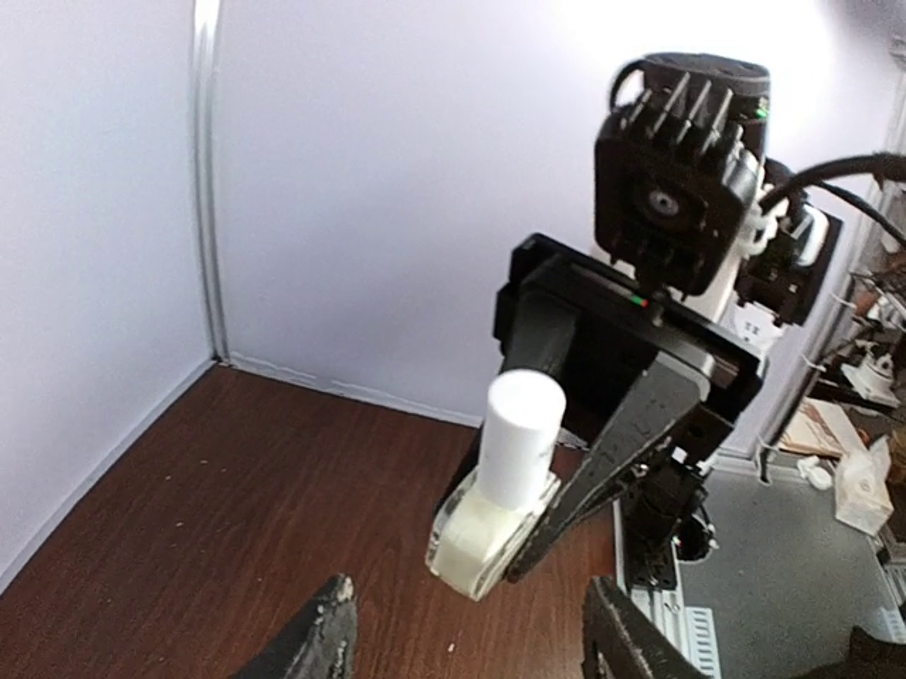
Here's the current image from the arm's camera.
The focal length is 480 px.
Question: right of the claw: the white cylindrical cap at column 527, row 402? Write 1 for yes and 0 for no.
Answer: 1

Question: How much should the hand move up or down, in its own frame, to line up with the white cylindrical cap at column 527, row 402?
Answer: Move 3.9 centimeters up.

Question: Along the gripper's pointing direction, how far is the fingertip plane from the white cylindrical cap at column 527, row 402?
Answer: Something like 1.9 centimeters.

